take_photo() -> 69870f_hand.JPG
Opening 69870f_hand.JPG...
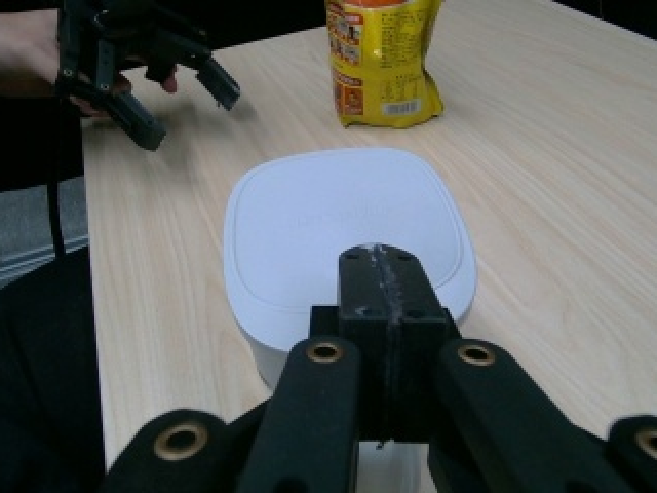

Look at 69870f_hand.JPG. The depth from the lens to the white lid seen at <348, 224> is 6.3 inches.
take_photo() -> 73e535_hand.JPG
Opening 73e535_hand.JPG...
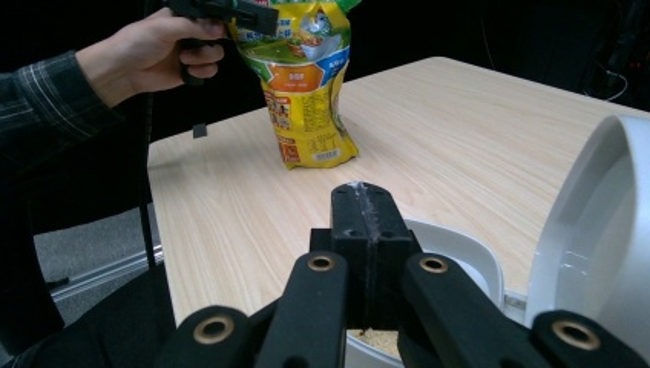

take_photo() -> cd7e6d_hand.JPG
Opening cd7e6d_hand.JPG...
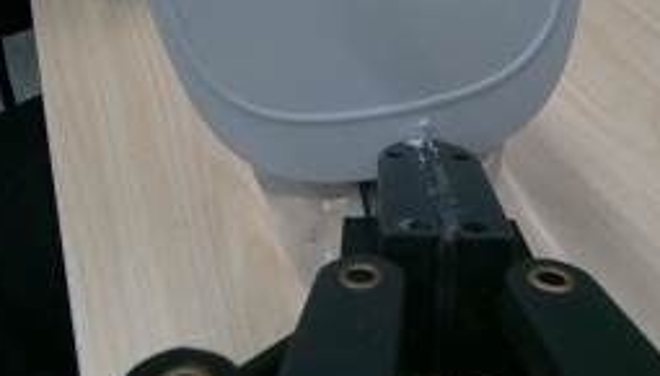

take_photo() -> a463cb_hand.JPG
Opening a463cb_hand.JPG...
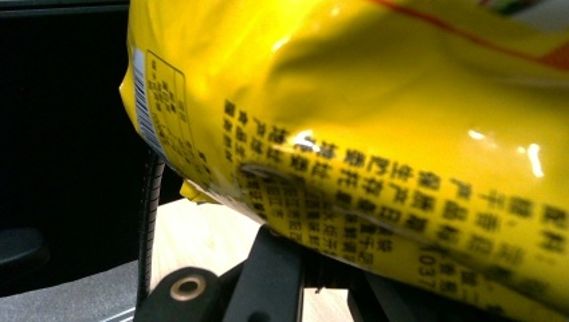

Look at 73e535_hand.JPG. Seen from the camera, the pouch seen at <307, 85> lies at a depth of 13.5 inches.
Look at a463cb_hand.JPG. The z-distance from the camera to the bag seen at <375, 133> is 2.1 inches.
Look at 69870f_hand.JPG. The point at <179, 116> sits 16.8 inches from the camera.
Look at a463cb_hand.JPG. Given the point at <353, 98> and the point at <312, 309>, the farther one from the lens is the point at <312, 309>.
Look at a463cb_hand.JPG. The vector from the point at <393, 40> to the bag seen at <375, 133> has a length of 0.6 inches.
